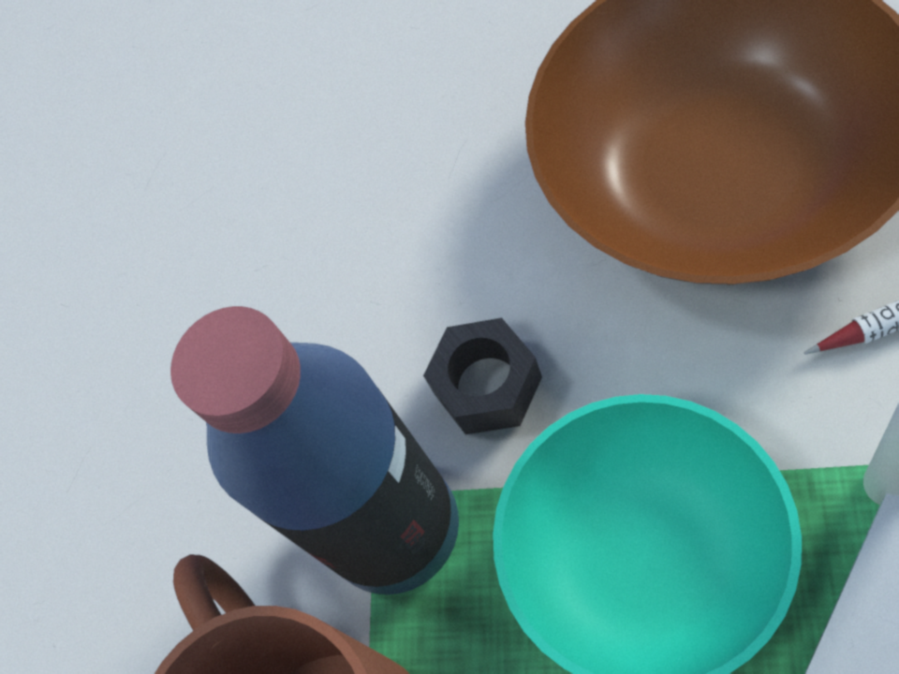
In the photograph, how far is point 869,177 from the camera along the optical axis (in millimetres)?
403

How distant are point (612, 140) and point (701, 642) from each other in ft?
0.69

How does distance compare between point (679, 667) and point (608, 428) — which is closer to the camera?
point (679, 667)

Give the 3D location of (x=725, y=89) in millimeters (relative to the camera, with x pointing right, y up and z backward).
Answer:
(119, 107, -449)

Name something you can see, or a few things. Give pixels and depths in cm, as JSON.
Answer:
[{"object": "bottle", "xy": [316, 450], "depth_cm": 28.0}, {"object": "bowl", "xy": [647, 540], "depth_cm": 37.5}]

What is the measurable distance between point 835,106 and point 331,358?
0.838ft

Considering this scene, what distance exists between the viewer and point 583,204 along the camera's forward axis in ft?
1.38

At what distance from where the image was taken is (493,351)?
41.6cm

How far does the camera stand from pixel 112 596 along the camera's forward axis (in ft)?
1.36

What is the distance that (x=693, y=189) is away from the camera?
1.418ft

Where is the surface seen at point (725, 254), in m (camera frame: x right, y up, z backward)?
(0.110, 0.033, -0.412)

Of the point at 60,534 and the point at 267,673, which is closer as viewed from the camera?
the point at 267,673

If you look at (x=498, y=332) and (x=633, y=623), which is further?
(x=498, y=332)

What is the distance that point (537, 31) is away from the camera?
49.0 centimetres

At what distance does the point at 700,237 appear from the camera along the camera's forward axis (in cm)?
42.2

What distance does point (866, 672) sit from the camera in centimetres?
33.2

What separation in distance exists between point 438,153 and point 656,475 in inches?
7.14

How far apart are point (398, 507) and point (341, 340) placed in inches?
5.12
